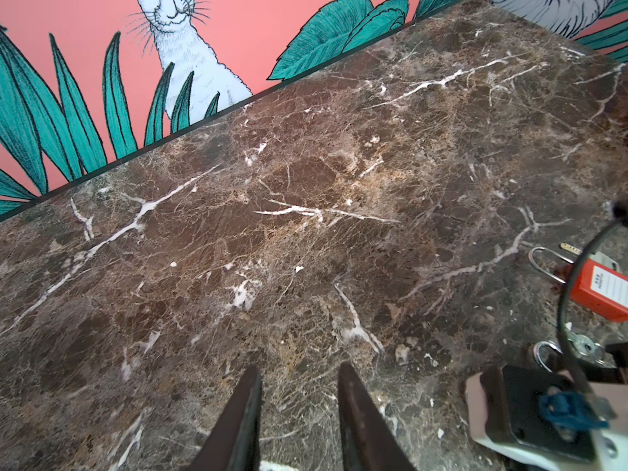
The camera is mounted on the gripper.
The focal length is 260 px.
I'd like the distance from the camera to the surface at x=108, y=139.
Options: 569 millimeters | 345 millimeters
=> 345 millimeters
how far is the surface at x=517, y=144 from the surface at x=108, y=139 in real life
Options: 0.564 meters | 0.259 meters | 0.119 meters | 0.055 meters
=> 0.564 meters
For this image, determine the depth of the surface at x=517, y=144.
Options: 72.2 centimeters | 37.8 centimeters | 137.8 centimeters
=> 37.8 centimeters
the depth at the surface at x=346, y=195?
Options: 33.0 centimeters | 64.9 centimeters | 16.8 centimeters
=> 33.0 centimeters
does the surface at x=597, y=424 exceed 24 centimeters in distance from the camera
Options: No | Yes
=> No
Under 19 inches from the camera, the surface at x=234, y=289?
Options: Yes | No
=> Yes
